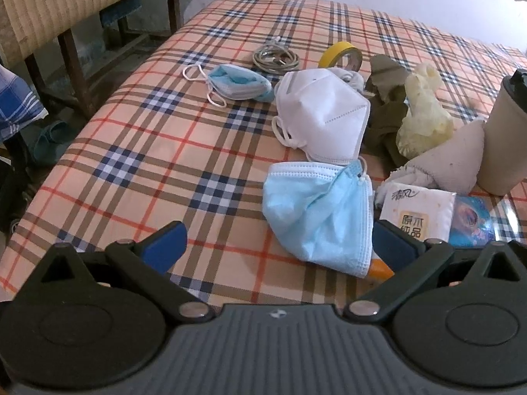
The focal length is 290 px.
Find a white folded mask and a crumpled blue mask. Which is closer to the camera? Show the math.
White folded mask: pixel (322, 118), depth ≈ 25.4 cm
Crumpled blue mask: pixel (316, 215), depth ≈ 18.9 cm
Depths: 18.9 < 25.4
Closer: crumpled blue mask
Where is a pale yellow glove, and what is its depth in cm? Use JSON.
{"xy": [423, 110], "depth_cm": 25.1}
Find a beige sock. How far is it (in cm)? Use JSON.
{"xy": [448, 157], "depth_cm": 23.1}
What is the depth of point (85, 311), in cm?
5.1
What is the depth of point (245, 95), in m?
0.312
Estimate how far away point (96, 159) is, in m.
0.238
